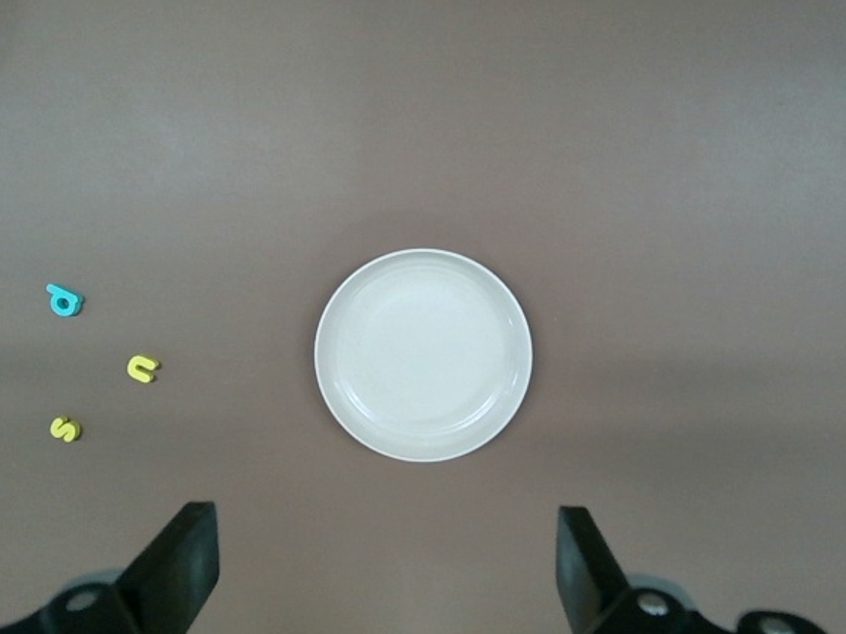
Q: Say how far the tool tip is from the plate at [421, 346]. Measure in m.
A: 0.382m
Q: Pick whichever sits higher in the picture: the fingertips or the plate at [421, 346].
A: the plate at [421, 346]
